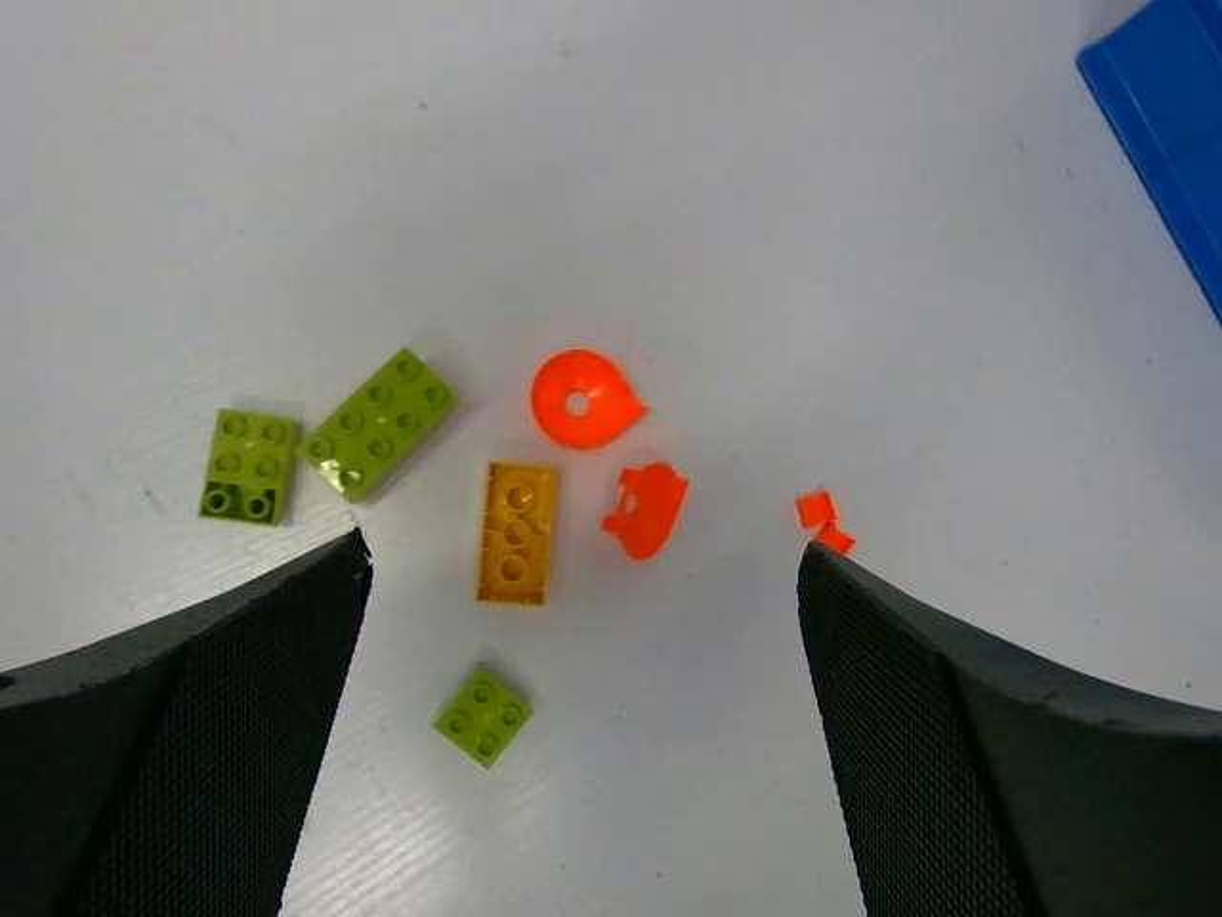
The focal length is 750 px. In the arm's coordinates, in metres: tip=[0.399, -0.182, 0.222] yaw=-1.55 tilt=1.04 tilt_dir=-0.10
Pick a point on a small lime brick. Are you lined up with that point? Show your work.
Small lime brick: pixel (484, 715)
Where the gripper would land if lowered straight down: (510, 563)
Error right in the image ≈ -0.010 m
Error up in the image ≈ -0.067 m
Image right, in the arm's axes = (cos(yaw), sin(yaw)) = (cos(-1.55), sin(-1.55)) = (0.021, -1.000)
Image up, in the arm's axes = (-sin(yaw), cos(yaw)) = (1.000, 0.021)
Move = error right × image right + error up × image up = -0.010 × (0.021, -1.000) + (-0.067) × (1.000, 0.021) = (-0.067, 0.009) m
Target = tip + move = (0.399, -0.182) + (-0.067, 0.009) = (0.332, -0.173) m
Length of the move = √((-0.067)² + 0.009²) = 0.068 m
Lined up (within 0.02 m)? 0.068 ≥ 0.02, so no
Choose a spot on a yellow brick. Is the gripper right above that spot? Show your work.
Yellow brick: pixel (516, 533)
Where the gripper would land if lowered straight down: (510, 563)
Error right in the image ≈ 0.002 m
Error up in the image ≈ 0.013 m
Image right, in the arm's axes = (cos(yaw), sin(yaw)) = (cos(-1.55), sin(-1.55)) = (0.021, -1.000)
Image up, in the arm's axes = (-sin(yaw), cos(yaw)) = (1.000, 0.021)
Move = error right × image right + error up × image up = 0.002 × (0.021, -1.000) + 0.013 × (1.000, 0.021) = (0.013, -0.002) m
Target = tip + move = (0.399, -0.182) + (0.013, -0.002) = (0.412, -0.184) m
Length of the move = √(0.013² + (-0.002)²) = 0.013 m
Lined up (within 0.02 m)? 0.013 < 0.02, so yes
